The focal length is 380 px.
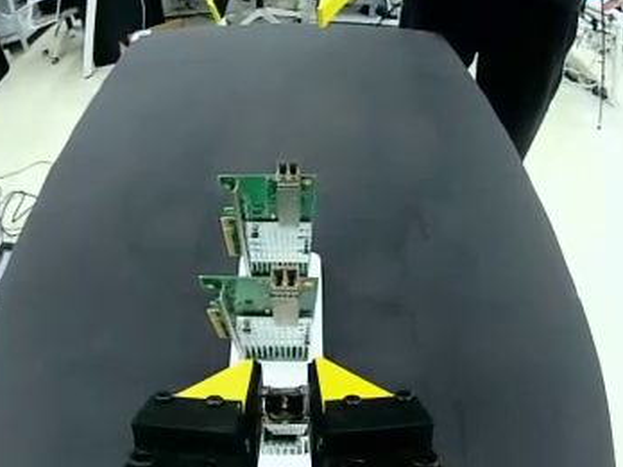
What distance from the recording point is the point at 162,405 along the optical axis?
0.095 meters

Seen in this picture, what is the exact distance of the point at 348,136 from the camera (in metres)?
0.487

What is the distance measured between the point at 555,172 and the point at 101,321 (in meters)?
1.945

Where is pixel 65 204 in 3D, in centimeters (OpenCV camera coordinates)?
(-31.8, -3.6, 41.6)

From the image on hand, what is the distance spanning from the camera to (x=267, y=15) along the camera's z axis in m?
2.286

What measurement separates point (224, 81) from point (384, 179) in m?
0.318

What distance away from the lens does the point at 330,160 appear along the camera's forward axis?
0.459m

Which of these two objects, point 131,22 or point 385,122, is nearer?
point 385,122

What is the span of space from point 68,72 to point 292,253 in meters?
2.803

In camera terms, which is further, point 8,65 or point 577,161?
point 8,65

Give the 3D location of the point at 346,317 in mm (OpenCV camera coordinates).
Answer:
(32, 77, 339)

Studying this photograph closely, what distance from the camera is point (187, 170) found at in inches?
17.69

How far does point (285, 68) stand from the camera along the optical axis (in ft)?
1.938

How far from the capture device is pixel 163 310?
33.8cm

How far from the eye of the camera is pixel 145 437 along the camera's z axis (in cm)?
8.5

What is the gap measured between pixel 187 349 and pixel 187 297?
54 mm

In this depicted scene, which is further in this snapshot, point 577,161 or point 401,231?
point 577,161
